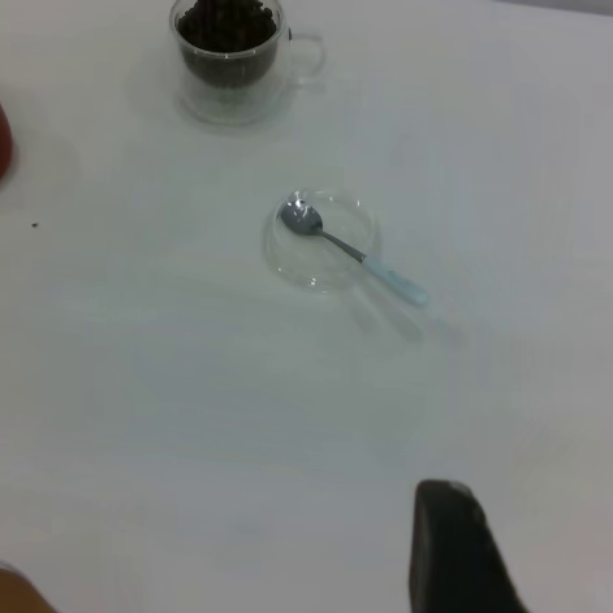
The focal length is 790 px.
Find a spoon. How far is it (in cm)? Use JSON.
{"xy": [299, 215], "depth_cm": 58.0}
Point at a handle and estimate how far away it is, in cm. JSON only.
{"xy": [400, 285], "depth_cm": 55.1}
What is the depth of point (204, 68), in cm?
59.1
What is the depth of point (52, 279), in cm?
55.6
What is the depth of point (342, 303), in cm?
54.6
